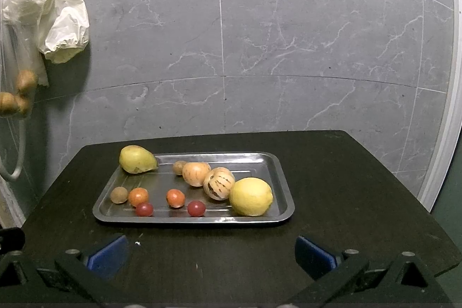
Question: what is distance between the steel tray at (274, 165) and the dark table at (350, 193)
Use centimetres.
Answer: The estimated distance from the dark table at (350, 193) to the steel tray at (274, 165) is 13.6cm.

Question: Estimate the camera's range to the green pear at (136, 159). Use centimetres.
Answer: The green pear at (136, 159) appears at a camera distance of 43.8cm.

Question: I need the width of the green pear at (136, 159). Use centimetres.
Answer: The estimated width of the green pear at (136, 159) is 6.7cm.

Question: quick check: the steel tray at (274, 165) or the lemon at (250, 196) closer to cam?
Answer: Depth-wise, of the steel tray at (274, 165) and the lemon at (250, 196), the nearer is the lemon.

